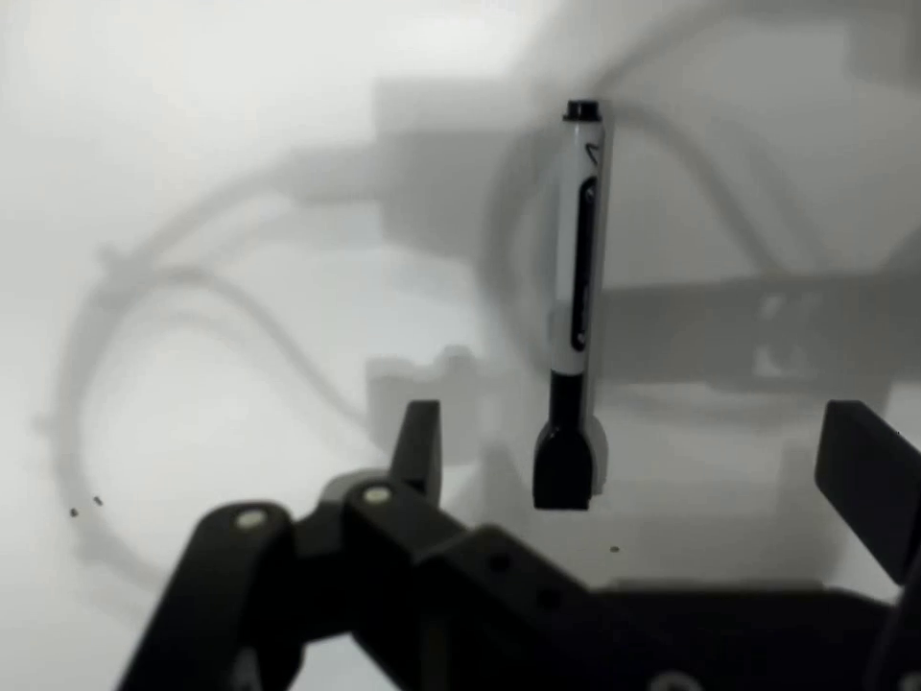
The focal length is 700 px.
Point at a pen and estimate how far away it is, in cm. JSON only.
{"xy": [578, 250], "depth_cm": 19.4}
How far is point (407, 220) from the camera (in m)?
0.197
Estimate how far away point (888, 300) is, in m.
0.207
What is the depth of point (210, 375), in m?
0.214
